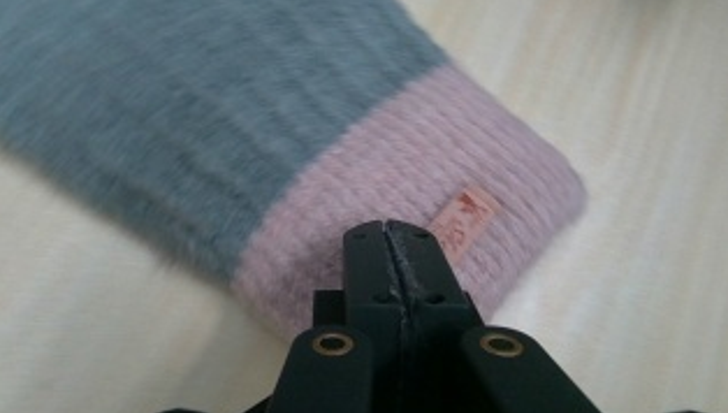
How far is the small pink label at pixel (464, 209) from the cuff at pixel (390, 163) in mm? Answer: 21
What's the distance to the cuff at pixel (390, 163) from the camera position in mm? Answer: 126
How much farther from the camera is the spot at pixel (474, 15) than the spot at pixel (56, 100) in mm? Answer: 43
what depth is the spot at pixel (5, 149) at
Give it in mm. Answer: 118
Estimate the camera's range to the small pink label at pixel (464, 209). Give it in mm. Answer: 124
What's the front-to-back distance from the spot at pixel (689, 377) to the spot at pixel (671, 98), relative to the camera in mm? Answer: 32
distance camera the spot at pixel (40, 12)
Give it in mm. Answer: 128
